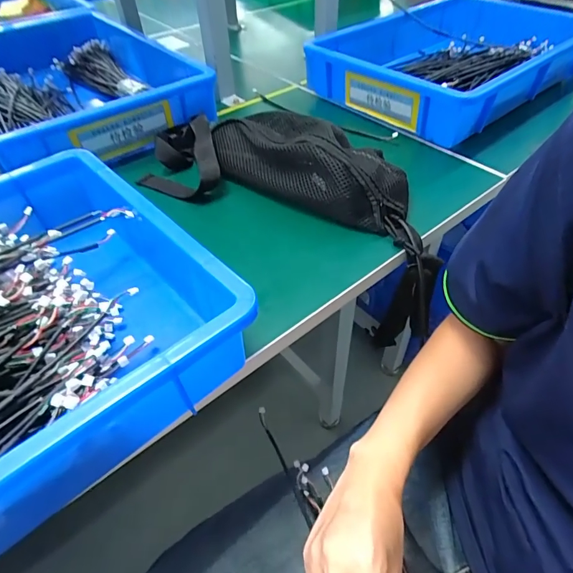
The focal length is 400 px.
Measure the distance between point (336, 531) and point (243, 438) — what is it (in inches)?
33.06

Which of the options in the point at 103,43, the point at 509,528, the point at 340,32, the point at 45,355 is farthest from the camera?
the point at 103,43

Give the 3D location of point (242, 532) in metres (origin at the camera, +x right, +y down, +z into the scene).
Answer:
(-0.045, 0.254, 0.416)

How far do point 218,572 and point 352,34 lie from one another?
2.507 feet

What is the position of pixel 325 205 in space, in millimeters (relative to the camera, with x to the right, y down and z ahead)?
(41, -85, 420)

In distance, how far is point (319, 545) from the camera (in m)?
0.260

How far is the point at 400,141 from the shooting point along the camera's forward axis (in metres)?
0.546

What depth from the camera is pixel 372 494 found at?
28.2cm

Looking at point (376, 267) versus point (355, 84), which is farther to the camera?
point (355, 84)

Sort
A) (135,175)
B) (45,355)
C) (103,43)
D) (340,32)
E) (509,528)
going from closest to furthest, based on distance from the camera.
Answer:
(45,355) → (509,528) → (135,175) → (340,32) → (103,43)

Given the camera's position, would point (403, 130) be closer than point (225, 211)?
No

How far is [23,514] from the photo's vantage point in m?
0.241

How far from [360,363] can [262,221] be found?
717 millimetres

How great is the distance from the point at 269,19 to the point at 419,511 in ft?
3.813

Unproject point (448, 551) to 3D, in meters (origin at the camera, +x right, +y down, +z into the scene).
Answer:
(0.146, 0.238, 0.354)

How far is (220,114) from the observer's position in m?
0.640

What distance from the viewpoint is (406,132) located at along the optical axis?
54.6 cm

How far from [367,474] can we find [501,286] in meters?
0.168

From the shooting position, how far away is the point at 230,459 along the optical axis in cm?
105.4

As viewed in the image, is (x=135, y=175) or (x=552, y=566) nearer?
(x=552, y=566)

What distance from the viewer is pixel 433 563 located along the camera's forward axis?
401mm

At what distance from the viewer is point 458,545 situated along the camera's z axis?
363 millimetres

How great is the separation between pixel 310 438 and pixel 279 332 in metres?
0.780
